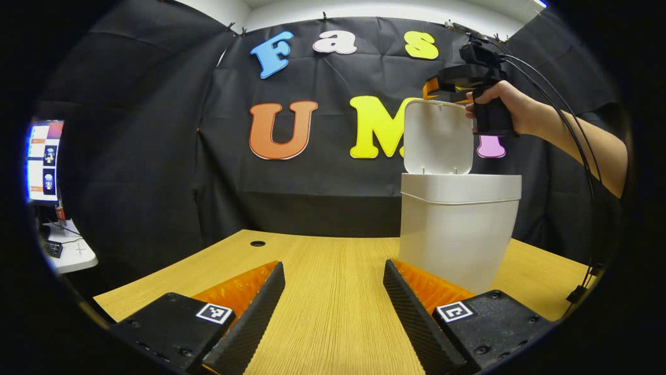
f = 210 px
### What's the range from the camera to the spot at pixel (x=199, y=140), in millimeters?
About 731 millimeters from the camera.

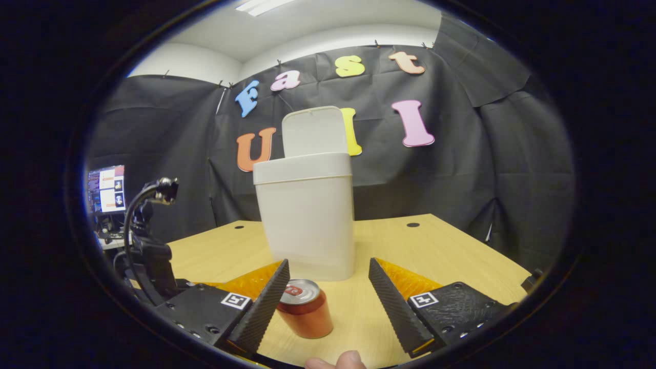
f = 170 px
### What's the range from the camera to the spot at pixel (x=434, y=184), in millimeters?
About 695 millimeters from the camera.

